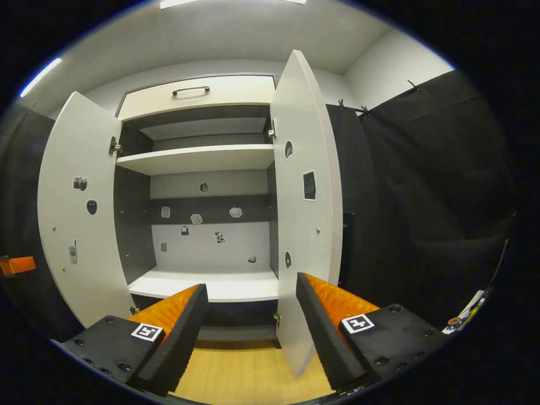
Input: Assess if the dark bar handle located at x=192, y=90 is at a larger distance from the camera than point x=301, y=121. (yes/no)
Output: yes
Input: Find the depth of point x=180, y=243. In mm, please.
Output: 483 mm
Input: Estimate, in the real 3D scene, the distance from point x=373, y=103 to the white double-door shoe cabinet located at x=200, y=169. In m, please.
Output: 1.204 m
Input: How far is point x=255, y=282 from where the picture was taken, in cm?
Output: 40.7 cm
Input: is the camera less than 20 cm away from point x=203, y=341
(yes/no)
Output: no
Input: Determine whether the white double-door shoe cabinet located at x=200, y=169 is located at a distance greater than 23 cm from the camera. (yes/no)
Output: yes
